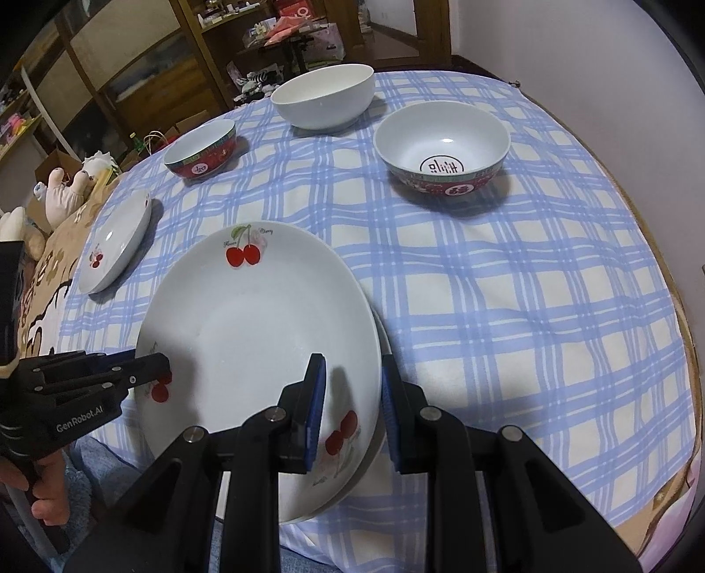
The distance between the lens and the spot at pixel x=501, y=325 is 15cm.
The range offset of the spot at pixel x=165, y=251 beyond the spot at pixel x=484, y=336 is 11cm.
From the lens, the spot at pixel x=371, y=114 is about 29cm away.
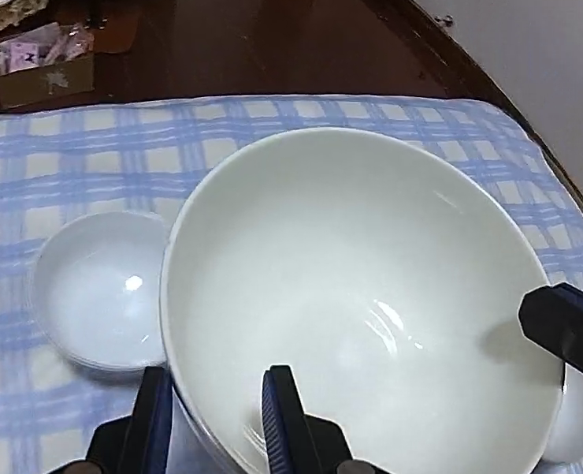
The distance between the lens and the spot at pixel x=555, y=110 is 121cm.
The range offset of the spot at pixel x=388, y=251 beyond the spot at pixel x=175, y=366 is 8cm.
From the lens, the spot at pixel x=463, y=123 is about 53cm away.
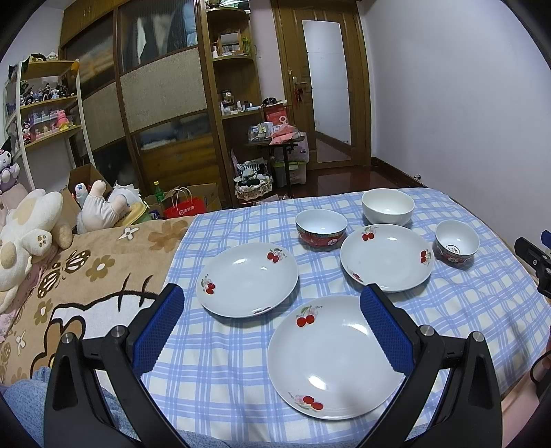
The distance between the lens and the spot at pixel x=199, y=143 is 141cm.
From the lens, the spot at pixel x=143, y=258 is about 48cm away.
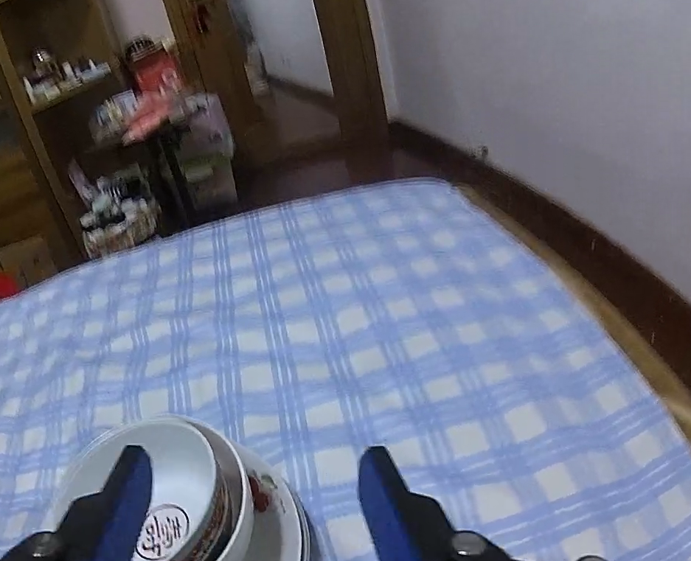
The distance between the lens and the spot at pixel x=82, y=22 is 128cm.
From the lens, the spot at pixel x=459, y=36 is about 153cm away.
